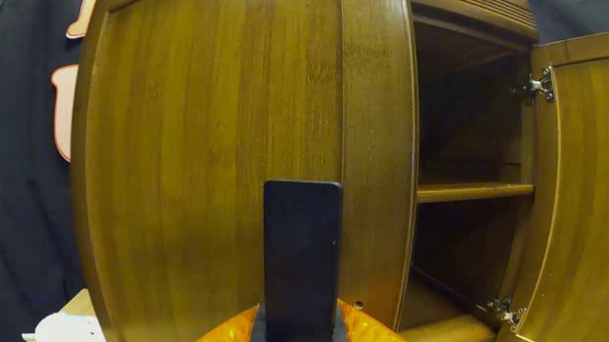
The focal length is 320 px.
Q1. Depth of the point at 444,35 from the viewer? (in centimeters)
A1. Roughly 33.0 cm from the viewpoint.

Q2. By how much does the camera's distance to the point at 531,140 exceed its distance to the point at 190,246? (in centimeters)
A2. The point at 531,140 is farther by 17.3 cm.

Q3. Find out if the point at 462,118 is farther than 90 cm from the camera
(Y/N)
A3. N.

